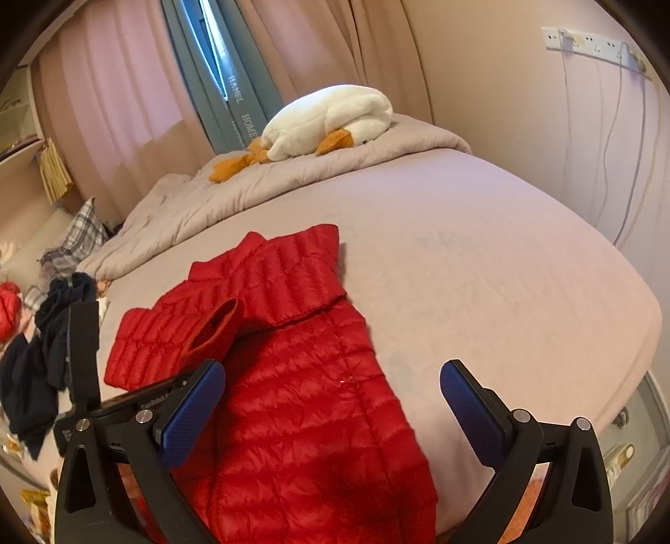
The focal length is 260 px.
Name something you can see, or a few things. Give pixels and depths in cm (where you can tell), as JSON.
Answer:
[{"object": "rumpled grey duvet", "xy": [235, 188], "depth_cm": 74.0}, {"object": "jacket", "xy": [302, 398], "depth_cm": 25.3}, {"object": "white plush goose", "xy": [331, 117], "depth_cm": 69.3}, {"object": "plaid pillow", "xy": [80, 239]}, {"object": "folded sleeve cuff", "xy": [218, 331]}]

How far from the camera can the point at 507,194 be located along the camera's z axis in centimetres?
44.1

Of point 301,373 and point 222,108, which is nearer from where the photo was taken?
point 301,373

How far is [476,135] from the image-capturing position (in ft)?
3.253

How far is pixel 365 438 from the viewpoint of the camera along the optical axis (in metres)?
0.209

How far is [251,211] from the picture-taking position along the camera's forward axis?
28.59 inches

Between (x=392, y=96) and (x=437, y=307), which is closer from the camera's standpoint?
(x=437, y=307)

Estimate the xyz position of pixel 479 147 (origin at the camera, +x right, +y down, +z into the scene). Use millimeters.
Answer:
(739, -711, 1025)

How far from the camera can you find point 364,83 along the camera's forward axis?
1.094m

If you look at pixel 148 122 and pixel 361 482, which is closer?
pixel 361 482

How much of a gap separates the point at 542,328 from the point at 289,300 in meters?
0.327

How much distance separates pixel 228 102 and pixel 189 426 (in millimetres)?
1539

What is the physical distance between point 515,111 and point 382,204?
822 millimetres

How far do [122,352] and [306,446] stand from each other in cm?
32.9

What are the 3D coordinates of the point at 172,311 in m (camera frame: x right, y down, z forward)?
(-0.294, 0.044, 0.405)

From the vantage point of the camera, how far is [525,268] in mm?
304

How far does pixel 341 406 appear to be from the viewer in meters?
0.240

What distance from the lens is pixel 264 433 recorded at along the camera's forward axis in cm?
22.8
